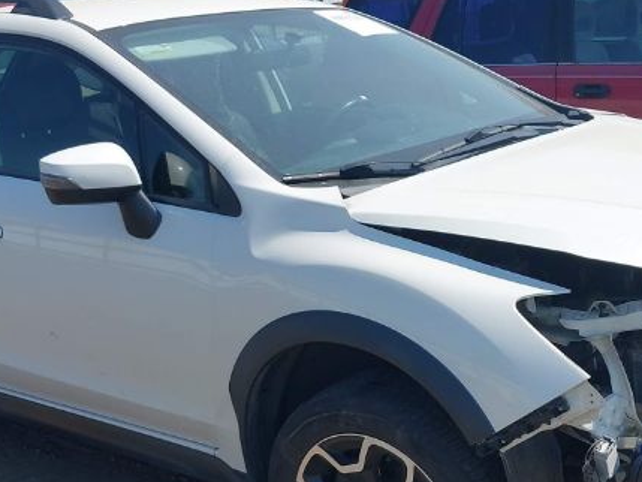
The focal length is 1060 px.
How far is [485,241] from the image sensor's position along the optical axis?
2.91 metres

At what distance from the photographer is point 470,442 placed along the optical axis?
106 inches

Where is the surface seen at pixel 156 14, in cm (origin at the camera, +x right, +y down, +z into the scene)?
(-60, -83, 396)

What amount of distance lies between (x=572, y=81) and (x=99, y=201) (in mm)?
4020

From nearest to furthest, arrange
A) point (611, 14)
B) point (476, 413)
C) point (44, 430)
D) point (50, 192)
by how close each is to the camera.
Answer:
point (476, 413), point (50, 192), point (44, 430), point (611, 14)

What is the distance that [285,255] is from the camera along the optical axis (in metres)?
3.09

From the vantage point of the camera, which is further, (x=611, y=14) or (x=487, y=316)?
(x=611, y=14)

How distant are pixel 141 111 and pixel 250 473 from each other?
1223mm

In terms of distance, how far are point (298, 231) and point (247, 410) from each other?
585mm

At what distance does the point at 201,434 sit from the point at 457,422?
1039mm

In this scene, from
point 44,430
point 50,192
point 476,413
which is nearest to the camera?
point 476,413

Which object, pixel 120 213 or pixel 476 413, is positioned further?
pixel 120 213

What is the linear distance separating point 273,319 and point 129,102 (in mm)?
944

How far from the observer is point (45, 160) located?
10.4ft

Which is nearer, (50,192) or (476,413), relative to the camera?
(476,413)

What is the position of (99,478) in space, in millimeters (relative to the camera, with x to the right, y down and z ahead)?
(-935, 999, 4401)

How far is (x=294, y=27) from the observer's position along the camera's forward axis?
164 inches

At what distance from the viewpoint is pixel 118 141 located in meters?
3.55

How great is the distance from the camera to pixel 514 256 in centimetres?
293

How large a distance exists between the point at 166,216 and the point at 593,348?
4.52ft

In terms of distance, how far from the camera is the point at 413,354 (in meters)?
2.79

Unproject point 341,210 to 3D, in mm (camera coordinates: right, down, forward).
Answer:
(60, -87, 3068)

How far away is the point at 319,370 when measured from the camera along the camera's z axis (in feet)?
10.7
